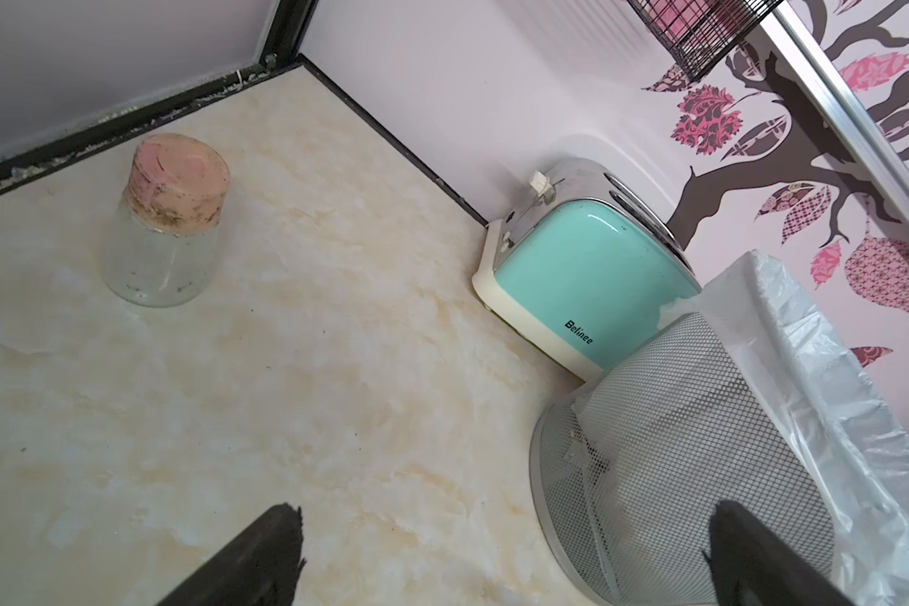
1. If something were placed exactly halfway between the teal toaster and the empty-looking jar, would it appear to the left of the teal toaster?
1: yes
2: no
1: yes
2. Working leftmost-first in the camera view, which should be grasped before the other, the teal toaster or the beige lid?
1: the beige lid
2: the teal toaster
1: the beige lid
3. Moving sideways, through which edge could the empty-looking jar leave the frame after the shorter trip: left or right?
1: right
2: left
2: left
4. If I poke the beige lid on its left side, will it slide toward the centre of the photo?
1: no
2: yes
2: yes
